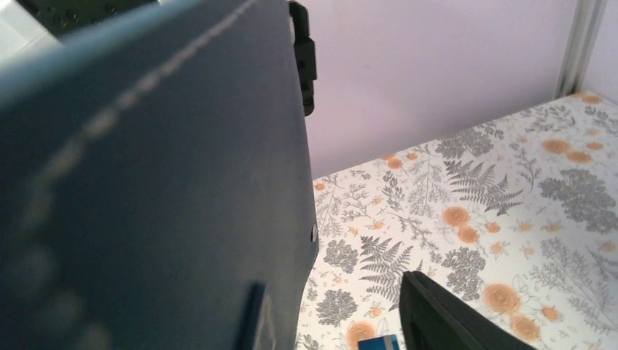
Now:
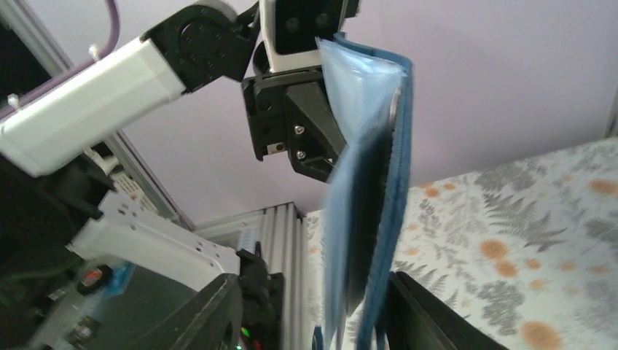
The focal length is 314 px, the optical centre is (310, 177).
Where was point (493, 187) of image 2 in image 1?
[453, 154]
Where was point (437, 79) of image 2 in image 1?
[393, 45]
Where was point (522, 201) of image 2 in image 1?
[480, 167]
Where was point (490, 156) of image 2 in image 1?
[449, 123]
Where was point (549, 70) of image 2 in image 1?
[503, 32]
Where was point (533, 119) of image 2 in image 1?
[489, 84]
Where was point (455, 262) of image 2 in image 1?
[418, 232]
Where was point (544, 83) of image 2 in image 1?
[499, 45]
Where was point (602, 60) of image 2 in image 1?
[552, 19]
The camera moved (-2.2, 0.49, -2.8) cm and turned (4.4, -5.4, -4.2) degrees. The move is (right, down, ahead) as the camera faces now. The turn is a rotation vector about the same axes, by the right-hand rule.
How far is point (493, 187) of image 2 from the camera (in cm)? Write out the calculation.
In image 1: (453, 154)
Lens distortion: small
Corrected for the turn = (453, 154) rotated by (-4.4, 5.4, 4.2) degrees = (491, 190)
Shift in y = 190 − 187 = 3 px, too small to triangulate
Estimated depth ≈ 62.8 cm
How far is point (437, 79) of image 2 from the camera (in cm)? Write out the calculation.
In image 1: (393, 45)
Lens distortion: small
Corrected for the turn = (393, 45) rotated by (-4.4, 5.4, 4.2) degrees = (431, 76)
Shift in x = 431 − 437 = -6 px, too small to triangulate
Estimated depth ≈ 59.9 cm
